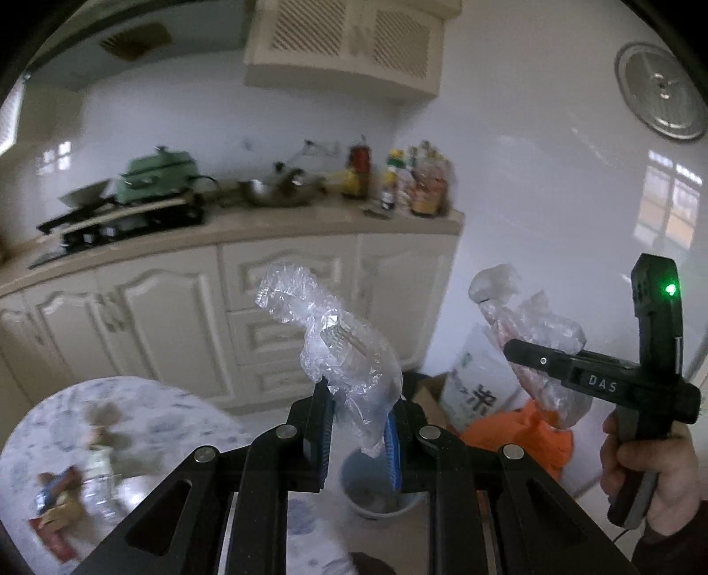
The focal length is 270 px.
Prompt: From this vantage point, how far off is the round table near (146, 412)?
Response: Approx. 274 millimeters

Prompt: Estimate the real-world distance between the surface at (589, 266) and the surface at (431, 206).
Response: Approx. 577 millimeters

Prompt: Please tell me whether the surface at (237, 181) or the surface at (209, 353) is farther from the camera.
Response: The surface at (237, 181)

